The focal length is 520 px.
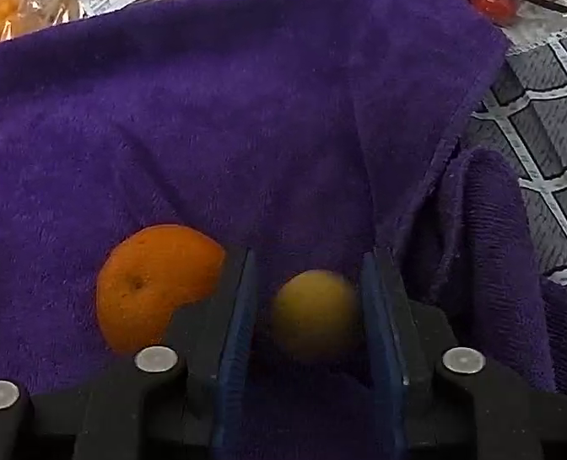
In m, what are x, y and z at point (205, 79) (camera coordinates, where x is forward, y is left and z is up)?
(0.223, 0.035, 0.066)

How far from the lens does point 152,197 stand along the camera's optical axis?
0.187 metres

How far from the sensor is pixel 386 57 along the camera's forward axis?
0.179m

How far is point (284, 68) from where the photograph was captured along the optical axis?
21.5 centimetres

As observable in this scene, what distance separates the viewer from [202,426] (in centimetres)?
7.5

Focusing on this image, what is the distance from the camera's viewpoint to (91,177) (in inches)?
7.93

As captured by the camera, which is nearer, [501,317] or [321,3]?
[501,317]

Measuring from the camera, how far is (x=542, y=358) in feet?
0.318

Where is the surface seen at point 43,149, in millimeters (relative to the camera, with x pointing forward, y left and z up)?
(219, 110, 33)

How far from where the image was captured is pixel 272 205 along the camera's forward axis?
0.176m

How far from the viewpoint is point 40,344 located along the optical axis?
0.522 feet

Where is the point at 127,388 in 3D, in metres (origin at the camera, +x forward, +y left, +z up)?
(0.076, 0.024, -0.025)

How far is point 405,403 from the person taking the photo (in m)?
0.076

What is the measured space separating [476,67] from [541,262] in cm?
6.9

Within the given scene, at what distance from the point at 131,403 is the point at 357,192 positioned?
0.115m

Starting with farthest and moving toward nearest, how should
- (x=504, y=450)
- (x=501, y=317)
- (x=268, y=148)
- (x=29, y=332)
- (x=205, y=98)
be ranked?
1. (x=205, y=98)
2. (x=268, y=148)
3. (x=29, y=332)
4. (x=501, y=317)
5. (x=504, y=450)

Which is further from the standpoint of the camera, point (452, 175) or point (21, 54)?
point (21, 54)

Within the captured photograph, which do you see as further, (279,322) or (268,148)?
(268,148)

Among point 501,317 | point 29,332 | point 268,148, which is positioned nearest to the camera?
point 501,317

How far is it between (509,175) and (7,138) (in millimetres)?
223

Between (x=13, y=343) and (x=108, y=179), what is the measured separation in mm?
75

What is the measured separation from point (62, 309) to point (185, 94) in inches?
4.26

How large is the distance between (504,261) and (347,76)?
11.4cm
